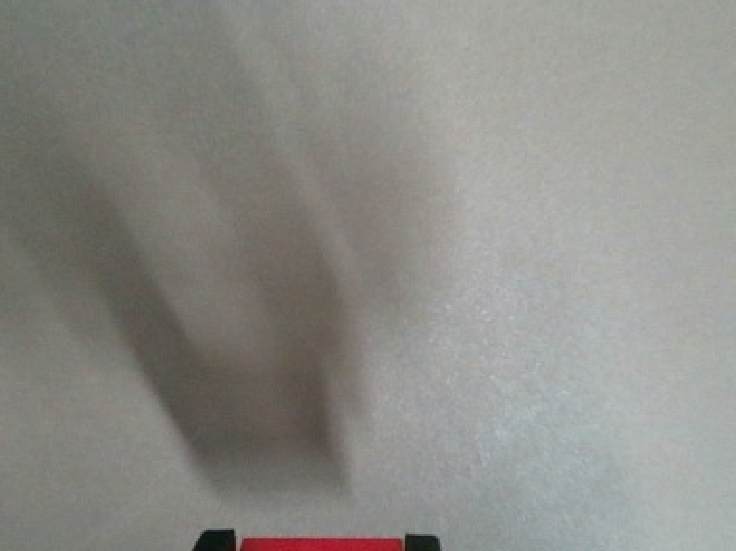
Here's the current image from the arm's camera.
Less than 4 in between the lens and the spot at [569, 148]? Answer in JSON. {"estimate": false}
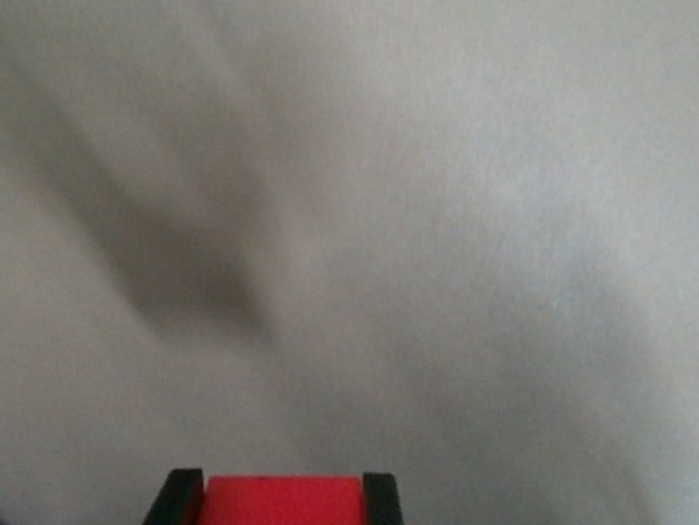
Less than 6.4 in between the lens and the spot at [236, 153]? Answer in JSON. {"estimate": false}
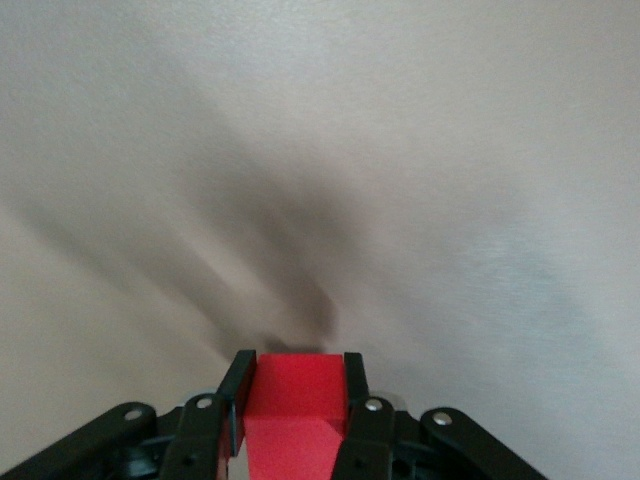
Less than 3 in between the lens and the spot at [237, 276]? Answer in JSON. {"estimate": false}
